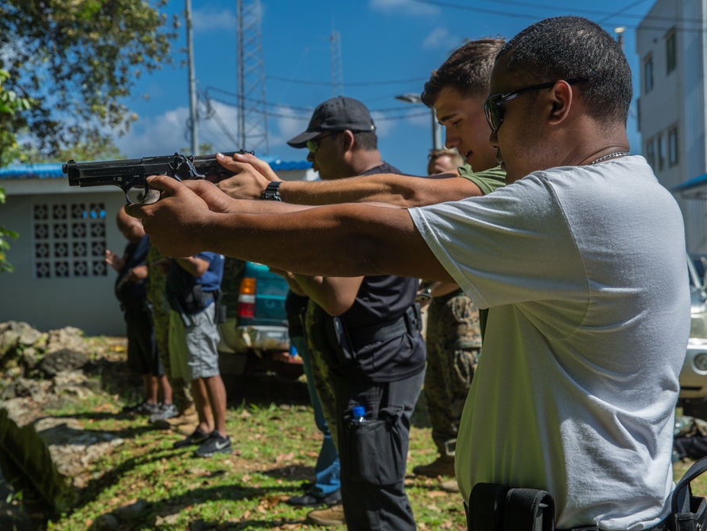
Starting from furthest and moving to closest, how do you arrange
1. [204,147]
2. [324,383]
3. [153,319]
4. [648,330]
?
[204,147] > [153,319] > [324,383] > [648,330]

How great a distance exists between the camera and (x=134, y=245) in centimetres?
740

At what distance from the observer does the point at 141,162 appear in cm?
220

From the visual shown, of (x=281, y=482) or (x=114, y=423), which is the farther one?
(x=114, y=423)

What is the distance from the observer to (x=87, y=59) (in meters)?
14.8

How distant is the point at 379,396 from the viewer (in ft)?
10.3

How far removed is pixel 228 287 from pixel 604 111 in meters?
6.65

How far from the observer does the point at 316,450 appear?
606cm

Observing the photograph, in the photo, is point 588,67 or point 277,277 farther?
point 277,277

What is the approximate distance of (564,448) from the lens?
148 centimetres

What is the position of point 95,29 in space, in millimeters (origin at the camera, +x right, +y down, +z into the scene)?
(-4910, -4500, 14011)

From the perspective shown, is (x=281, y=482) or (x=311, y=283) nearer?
(x=311, y=283)

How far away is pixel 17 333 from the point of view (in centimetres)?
1060

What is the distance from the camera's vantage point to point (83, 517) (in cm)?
529

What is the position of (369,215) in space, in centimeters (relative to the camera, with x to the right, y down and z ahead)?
(3, -10, 150)

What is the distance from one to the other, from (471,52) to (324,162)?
1.08 meters

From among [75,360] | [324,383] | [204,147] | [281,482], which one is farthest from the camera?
[204,147]

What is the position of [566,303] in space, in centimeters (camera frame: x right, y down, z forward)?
(41, 7, 144)

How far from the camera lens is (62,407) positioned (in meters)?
8.28

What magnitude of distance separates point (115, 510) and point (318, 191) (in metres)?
3.47

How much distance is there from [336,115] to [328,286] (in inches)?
37.8

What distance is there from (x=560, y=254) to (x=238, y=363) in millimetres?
6893

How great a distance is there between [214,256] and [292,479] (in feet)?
6.43
